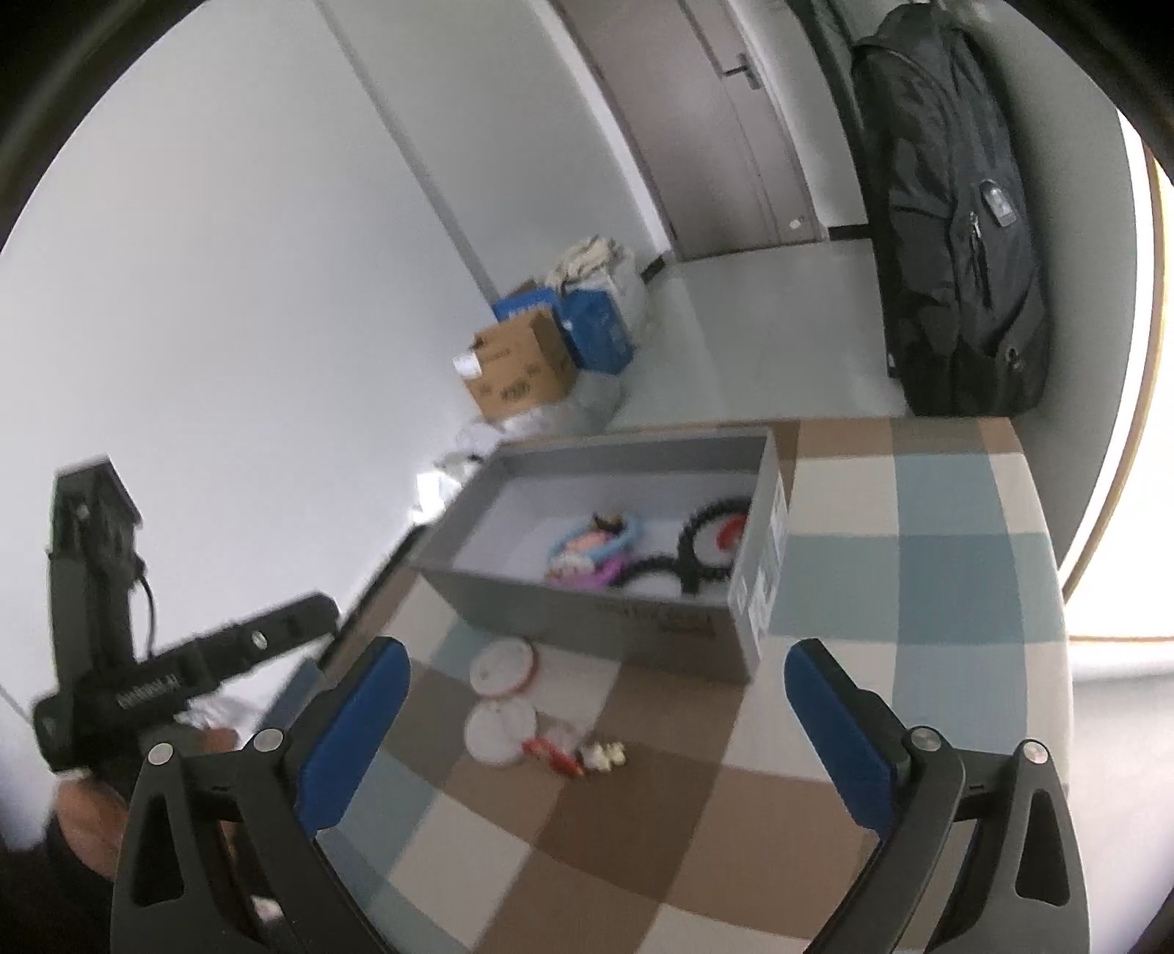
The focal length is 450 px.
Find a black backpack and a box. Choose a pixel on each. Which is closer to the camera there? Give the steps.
Black backpack: pixel (968, 326), depth ≈ 27.5 cm
Box: pixel (519, 365), depth ≈ 113.2 cm
Depths: 27.5 < 113.2
Closer to the camera: black backpack
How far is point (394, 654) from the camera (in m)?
0.094
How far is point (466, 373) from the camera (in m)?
1.162
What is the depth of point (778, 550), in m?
0.208
